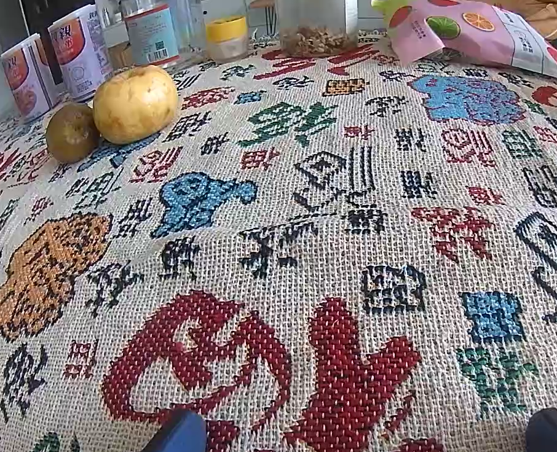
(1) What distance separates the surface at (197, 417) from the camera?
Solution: approximately 10.1 cm
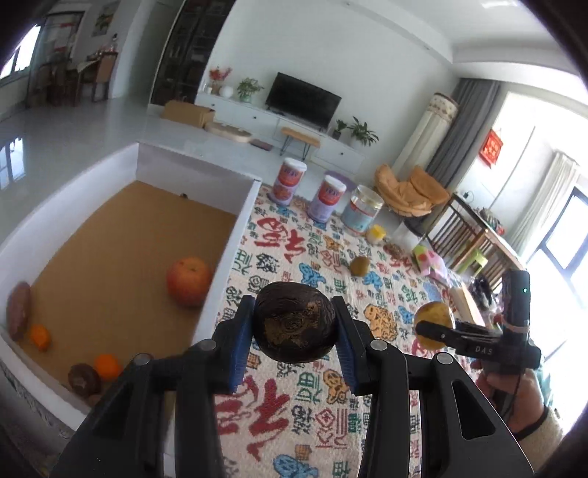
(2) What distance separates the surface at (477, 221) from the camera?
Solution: approximately 163.6 cm
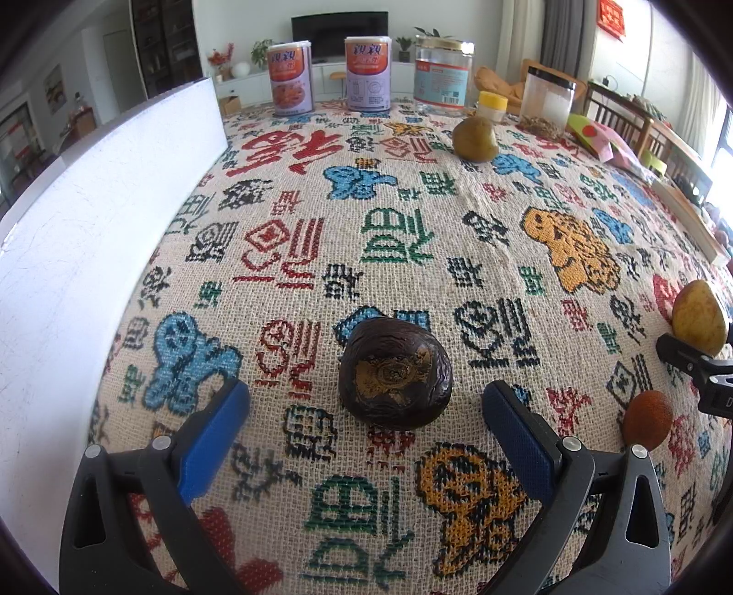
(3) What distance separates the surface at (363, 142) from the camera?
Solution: approximately 25.8 cm
